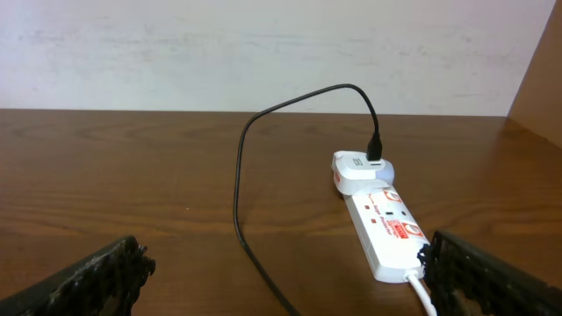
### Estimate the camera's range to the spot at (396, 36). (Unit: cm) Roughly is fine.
around 57 cm

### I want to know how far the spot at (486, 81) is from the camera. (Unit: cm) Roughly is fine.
around 63 cm

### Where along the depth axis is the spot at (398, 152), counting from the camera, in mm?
around 488 mm

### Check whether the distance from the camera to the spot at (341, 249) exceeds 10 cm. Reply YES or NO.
YES

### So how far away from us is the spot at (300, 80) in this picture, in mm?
around 601 mm

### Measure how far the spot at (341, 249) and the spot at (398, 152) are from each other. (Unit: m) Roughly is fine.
around 0.26 m

